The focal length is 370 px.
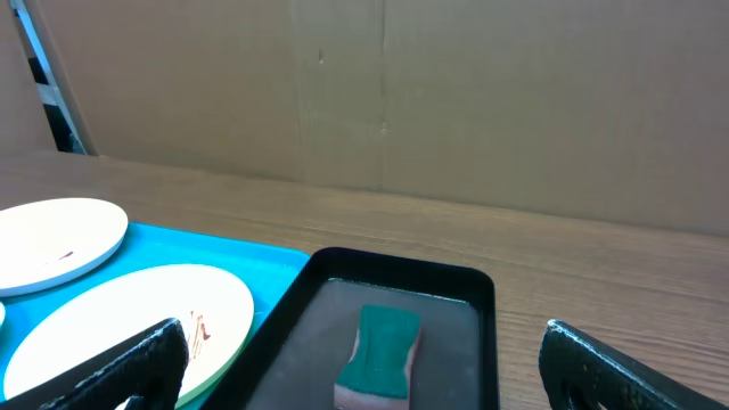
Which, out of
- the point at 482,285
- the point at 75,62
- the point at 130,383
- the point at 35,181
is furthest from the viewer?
the point at 75,62

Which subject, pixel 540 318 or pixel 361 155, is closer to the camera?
pixel 540 318

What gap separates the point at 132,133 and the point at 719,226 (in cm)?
107.7

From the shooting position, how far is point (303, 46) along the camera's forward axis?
58.6 centimetres

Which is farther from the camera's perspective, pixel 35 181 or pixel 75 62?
pixel 75 62

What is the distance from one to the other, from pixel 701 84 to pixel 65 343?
0.73 metres

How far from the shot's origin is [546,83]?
19.54 inches

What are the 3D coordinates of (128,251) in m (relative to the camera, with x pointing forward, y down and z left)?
(0.464, 0.060, 0.295)

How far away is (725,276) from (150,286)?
64.7 centimetres

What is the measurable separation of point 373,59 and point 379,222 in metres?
0.25

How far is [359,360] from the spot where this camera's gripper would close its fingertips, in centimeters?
21.0

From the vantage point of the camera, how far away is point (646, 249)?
1.581ft

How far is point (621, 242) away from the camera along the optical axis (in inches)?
19.69

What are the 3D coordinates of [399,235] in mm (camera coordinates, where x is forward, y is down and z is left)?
(521, 44, -53)

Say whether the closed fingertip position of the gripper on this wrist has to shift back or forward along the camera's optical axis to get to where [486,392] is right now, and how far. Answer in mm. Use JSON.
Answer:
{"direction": "forward", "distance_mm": 179}

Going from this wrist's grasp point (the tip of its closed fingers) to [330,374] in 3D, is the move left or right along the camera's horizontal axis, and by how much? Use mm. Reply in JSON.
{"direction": "left", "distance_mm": 25}

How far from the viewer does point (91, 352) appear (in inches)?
12.54

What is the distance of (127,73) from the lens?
753 millimetres

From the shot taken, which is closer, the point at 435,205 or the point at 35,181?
the point at 435,205

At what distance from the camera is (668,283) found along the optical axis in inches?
16.47

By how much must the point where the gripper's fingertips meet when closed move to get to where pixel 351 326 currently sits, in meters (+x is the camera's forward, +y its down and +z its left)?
(0.260, 0.083, 0.009)

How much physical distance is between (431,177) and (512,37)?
0.23 metres

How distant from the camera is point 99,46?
2.456ft

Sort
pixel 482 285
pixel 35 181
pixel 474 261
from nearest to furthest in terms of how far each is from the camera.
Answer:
pixel 482 285
pixel 474 261
pixel 35 181

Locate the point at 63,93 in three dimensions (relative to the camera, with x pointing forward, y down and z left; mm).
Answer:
(864, -259, 704)

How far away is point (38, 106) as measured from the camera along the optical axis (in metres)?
0.89

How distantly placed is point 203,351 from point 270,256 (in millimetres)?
151
